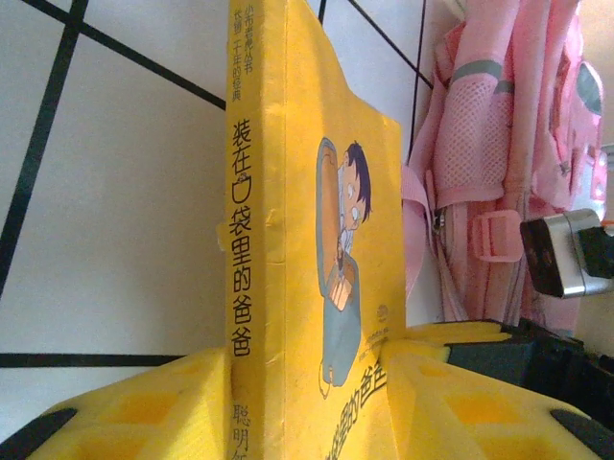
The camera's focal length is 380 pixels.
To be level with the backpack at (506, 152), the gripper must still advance 18.2 cm.
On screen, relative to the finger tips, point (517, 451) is lower.
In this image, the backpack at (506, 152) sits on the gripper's right.
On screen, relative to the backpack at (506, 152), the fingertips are lower.
